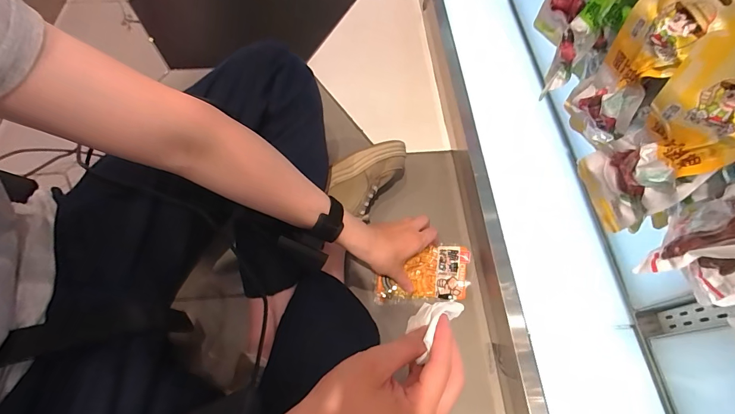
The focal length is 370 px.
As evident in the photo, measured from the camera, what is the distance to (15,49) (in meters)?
0.239

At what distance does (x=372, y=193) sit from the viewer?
60.4cm

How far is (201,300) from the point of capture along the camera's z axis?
1.906ft

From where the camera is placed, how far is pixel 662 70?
0.315 meters

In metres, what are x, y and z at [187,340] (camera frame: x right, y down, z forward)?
(-0.274, 0.203, 0.554)

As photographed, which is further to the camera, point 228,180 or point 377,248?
point 377,248

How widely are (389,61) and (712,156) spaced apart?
69.8cm

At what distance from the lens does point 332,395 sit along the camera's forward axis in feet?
0.848

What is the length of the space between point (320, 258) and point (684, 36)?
41.7cm

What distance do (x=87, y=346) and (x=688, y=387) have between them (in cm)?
67.6

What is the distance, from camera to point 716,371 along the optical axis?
404 millimetres

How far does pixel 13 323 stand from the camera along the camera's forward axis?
0.339 meters

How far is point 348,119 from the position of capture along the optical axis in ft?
2.450

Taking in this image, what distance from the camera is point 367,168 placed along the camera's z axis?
587 mm

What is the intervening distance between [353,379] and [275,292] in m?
0.259

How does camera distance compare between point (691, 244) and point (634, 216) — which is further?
point (634, 216)

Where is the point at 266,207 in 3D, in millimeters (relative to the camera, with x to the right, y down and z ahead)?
(-118, 0, 425)

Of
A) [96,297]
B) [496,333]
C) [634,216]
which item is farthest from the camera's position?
[496,333]

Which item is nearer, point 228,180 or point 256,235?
point 228,180

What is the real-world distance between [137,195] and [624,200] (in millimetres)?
538

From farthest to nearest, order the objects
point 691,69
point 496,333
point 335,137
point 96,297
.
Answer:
point 335,137
point 496,333
point 96,297
point 691,69

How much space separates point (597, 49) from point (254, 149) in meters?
0.404

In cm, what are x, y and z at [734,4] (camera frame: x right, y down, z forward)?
(27.7, -15.3, 27.6)
